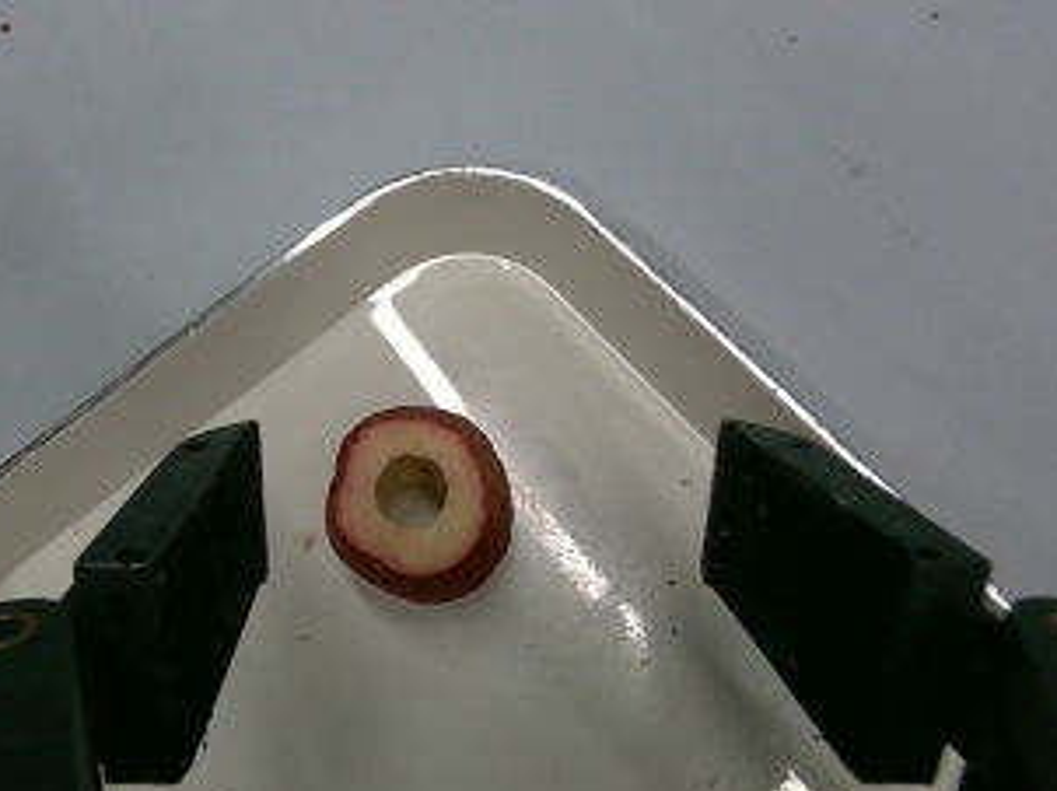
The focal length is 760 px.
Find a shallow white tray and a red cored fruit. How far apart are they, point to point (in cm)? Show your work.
Shallow white tray: pixel (565, 708), depth ~ 12.1 cm
Red cored fruit: pixel (418, 495), depth ~ 12.6 cm
Gap in the image plane ~ 4.1 cm
Depth gap = 12.6 - 12.1 = 0.5 cm
Distance = sqrt(gap in the image plane**2 + depth gap**2) = sqrt(4.1**2 + 0.5**2) = 4.1 cm
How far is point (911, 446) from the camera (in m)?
0.13
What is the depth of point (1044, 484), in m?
0.12
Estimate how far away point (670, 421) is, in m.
0.13
